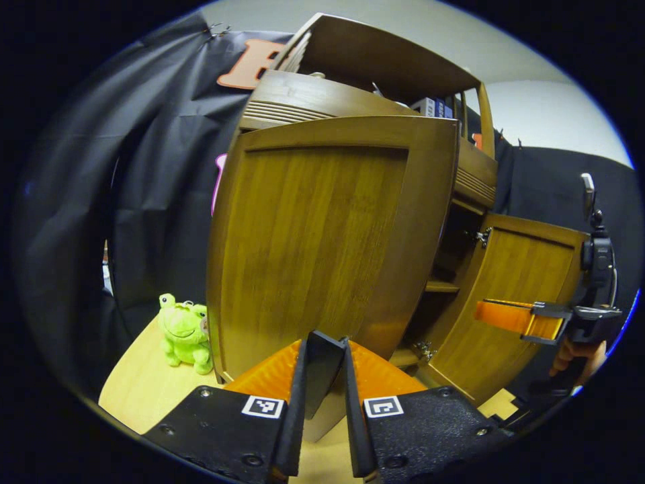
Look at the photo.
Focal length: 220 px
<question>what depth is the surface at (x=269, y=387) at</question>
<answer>2.9 inches</answer>
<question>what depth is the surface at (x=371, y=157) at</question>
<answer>4.6 inches</answer>
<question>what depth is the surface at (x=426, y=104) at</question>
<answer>18.6 inches</answer>
